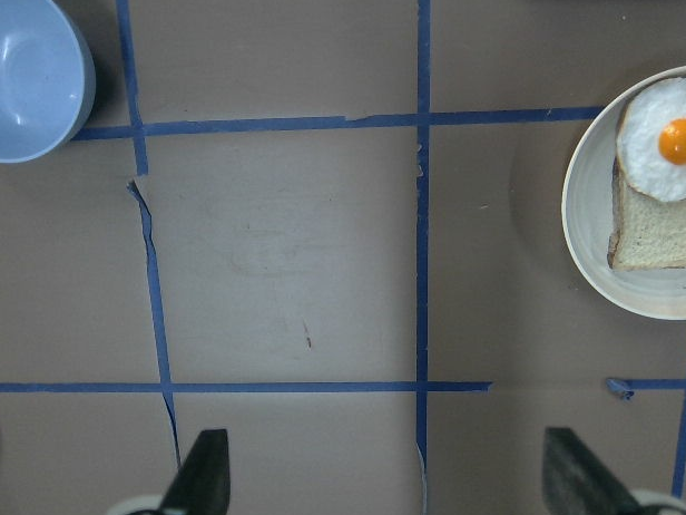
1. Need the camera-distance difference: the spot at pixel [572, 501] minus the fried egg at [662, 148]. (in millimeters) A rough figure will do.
-264
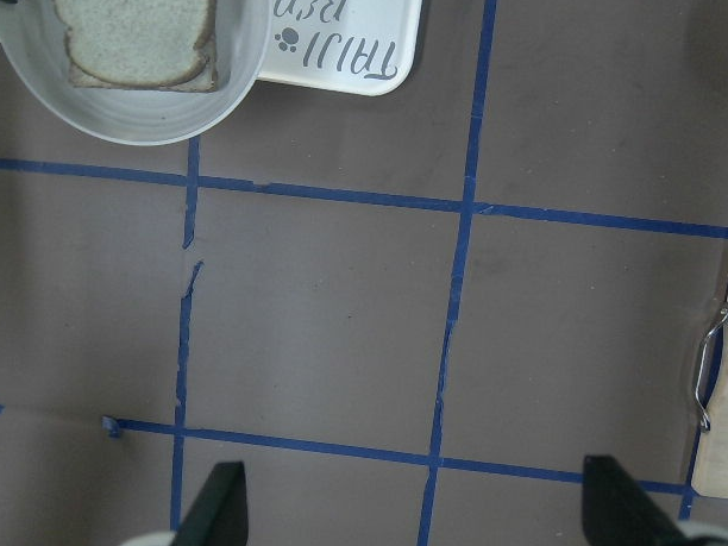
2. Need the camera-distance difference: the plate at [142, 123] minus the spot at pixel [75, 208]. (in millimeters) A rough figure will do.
-87
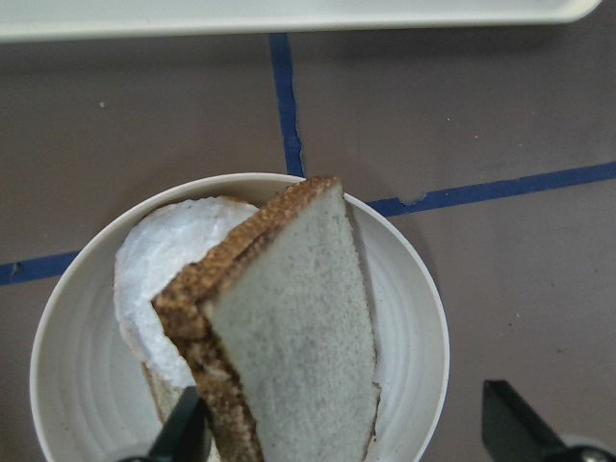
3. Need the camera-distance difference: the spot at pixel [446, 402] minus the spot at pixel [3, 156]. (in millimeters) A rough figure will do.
69
